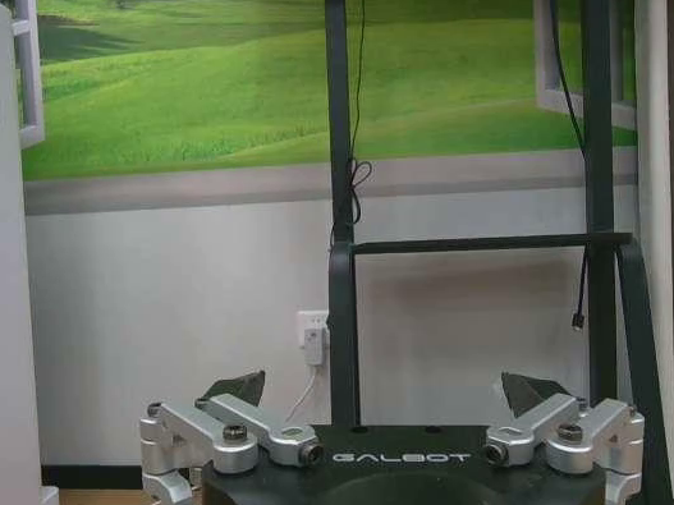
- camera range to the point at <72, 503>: 119 centimetres
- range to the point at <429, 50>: 113 centimetres
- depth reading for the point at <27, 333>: 99 centimetres
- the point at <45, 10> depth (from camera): 124 centimetres
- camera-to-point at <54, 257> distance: 126 centimetres
